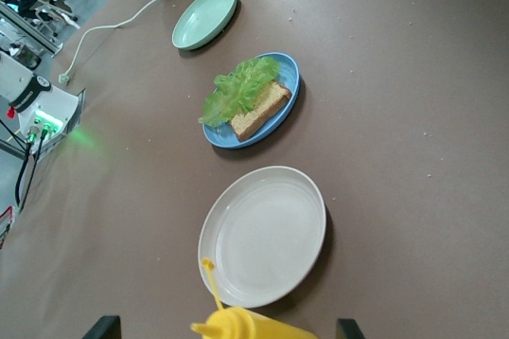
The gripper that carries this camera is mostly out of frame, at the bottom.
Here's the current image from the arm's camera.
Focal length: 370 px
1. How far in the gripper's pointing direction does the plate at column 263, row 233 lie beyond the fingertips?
about 336 millimeters
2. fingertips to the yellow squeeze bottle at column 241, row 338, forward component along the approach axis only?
about 113 millimeters
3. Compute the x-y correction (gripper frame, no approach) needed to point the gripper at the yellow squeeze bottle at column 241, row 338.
right: 1 millimeter, down: 67 millimeters
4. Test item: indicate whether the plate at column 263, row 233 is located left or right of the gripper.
right
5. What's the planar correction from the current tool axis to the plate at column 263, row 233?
right: 24 millimeters, down: 35 millimeters
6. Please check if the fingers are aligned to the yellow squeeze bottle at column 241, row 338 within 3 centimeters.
no
